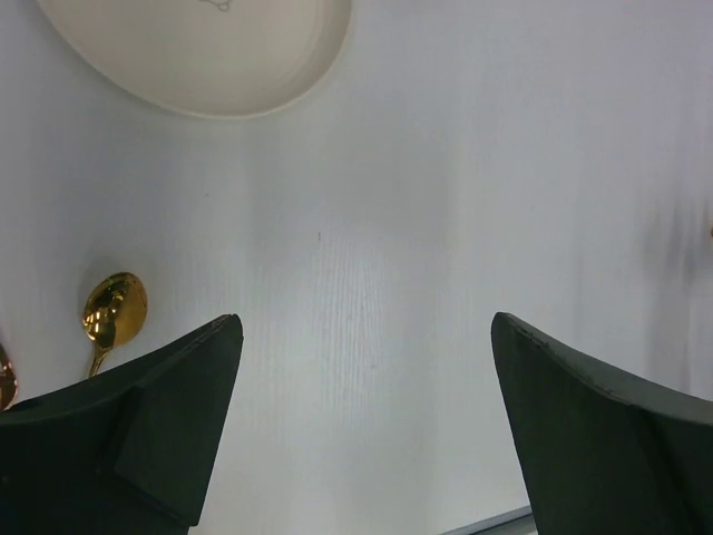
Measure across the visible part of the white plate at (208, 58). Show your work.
Actual size ≈ 16.2 cm
Edge pixels: (85, 58), (335, 58)
Size in the image = 335 - 85 = 250 px
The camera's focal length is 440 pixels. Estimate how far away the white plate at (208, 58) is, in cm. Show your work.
Distance = focal length · actual size / size in the image = 440 · 16.2 / 250 = 28.5 cm
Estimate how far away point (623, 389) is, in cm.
8.2
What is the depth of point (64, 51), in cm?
25.9
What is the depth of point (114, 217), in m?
0.28
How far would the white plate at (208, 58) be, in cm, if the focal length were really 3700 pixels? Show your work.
Distance = focal length · actual size / size in the image = 3700 · 16.2 / 250 = 239.8 cm
